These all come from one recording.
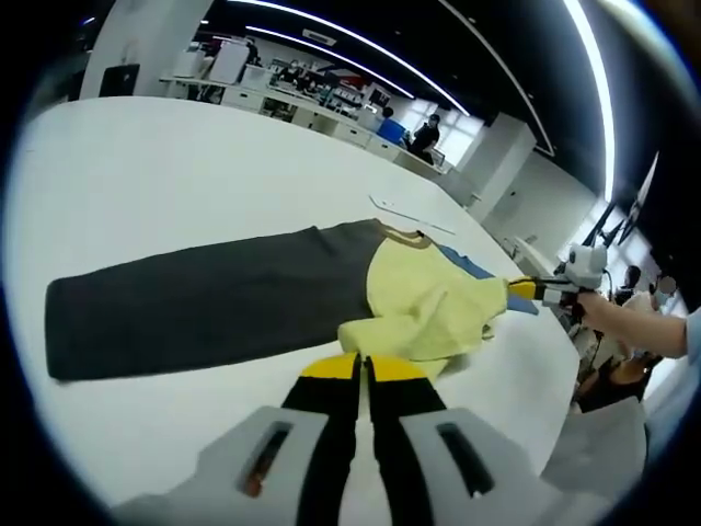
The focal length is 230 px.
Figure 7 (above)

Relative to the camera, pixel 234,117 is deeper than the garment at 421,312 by 382 mm.
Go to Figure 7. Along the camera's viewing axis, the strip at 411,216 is 549 mm out.
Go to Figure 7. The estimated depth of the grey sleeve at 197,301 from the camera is 148 mm.
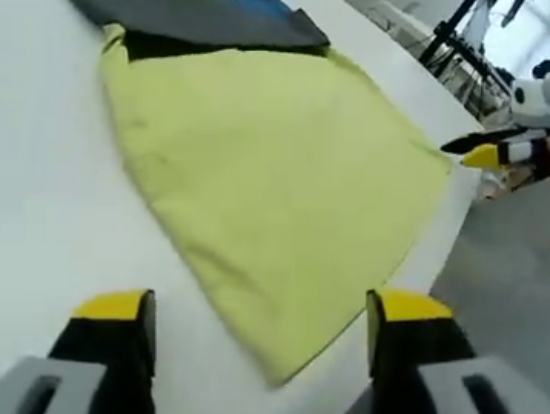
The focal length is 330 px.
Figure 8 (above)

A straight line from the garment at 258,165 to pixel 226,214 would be 49 mm long.
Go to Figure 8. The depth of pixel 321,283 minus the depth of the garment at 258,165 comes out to -30 mm.
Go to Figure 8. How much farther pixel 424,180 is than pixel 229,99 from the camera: 87 mm.
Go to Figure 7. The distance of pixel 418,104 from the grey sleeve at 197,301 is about 7247 mm.
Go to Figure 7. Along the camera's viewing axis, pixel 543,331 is 451 mm out.
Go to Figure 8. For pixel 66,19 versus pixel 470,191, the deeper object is pixel 470,191.
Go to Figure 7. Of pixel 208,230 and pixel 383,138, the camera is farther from pixel 383,138.
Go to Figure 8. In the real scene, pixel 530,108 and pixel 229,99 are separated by 379 mm, point to point.
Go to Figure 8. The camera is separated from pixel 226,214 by 176 mm.
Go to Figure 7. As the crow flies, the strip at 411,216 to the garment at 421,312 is 364 mm.
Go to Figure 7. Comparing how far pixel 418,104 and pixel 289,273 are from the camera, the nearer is pixel 289,273.
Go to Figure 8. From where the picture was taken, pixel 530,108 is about 309 mm away.
